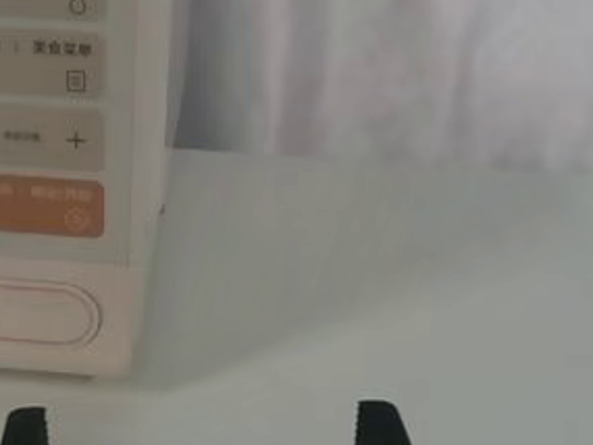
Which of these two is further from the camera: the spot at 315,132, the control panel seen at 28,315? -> spot at 315,132
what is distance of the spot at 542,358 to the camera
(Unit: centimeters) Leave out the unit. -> 39.4
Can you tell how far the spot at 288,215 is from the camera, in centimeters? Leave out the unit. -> 48.0
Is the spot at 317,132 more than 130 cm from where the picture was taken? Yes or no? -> no
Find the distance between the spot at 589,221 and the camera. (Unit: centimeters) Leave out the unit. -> 51.9
